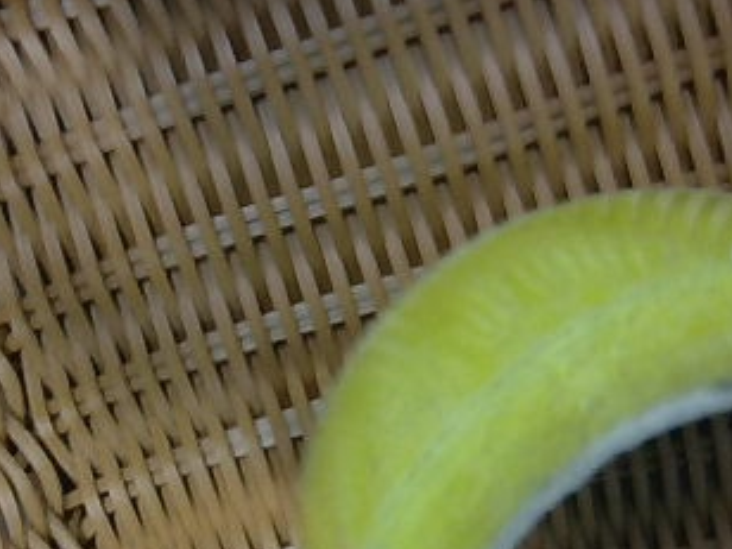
[INFO] pixel of the basket weave: (x=127, y=231)
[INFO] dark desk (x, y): not in this picture
[INFO] measured depth of the spot at (x=554, y=43): 20.8 cm
[INFO] camera range to the spot at (x=640, y=497): 22.4 cm
